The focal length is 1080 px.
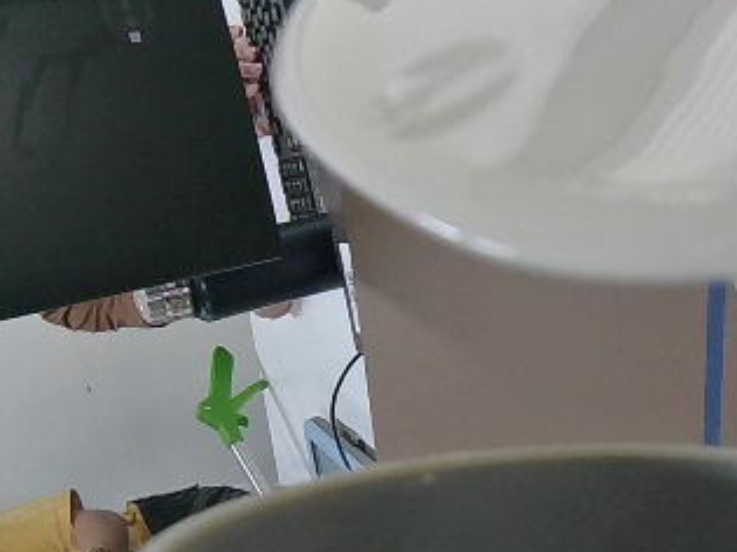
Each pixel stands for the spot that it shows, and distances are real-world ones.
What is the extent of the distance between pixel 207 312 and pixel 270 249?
132mm

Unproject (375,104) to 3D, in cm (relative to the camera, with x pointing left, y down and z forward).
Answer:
(-0.1, -1.7, 10.8)

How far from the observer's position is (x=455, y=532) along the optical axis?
16.0 cm

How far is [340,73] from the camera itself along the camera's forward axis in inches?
4.55

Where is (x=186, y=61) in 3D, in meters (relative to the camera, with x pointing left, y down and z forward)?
(0.134, -0.157, 0.834)

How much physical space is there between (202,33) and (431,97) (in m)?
0.765

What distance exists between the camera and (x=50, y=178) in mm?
786

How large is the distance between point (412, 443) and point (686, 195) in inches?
28.56

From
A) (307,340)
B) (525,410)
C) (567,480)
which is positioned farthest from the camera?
(307,340)

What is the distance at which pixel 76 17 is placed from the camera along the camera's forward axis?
80.6 cm

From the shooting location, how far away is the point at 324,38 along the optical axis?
0.123m

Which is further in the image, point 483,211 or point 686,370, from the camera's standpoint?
point 686,370

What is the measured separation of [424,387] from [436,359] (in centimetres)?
4.1

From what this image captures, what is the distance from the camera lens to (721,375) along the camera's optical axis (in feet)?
1.435

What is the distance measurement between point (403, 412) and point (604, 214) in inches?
28.25

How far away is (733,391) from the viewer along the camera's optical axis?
43.3 cm

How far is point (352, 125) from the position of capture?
107 mm

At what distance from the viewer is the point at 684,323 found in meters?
0.453

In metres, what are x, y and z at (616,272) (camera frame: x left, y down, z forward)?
(-0.017, 0.000, 0.074)

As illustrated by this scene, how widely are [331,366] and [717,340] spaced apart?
85.2cm

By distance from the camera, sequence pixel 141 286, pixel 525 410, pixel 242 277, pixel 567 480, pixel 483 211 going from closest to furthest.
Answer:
pixel 483 211 < pixel 567 480 < pixel 525 410 < pixel 141 286 < pixel 242 277

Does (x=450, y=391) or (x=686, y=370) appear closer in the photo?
(x=686, y=370)

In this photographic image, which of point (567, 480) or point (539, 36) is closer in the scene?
point (539, 36)
